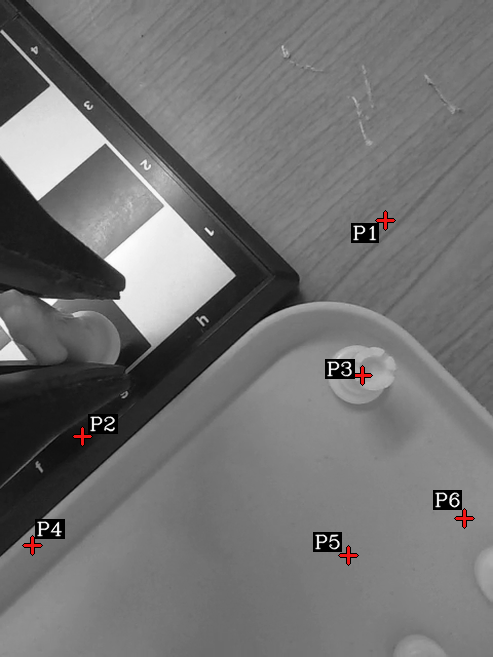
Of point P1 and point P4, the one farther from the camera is point P1.
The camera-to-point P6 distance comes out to 5 inches.
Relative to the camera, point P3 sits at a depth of 4 inches.
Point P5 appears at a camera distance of 5 inches.
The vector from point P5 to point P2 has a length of 3 inches.
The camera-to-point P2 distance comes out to 5 inches.
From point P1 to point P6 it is 4 inches.
